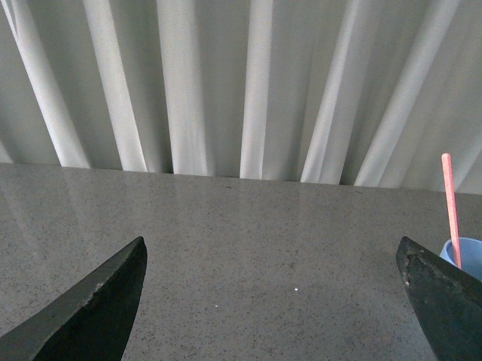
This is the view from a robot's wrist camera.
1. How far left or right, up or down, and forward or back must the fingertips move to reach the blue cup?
Go 28.1 centimeters to the right, 18.6 centimeters down and 20.6 centimeters forward.
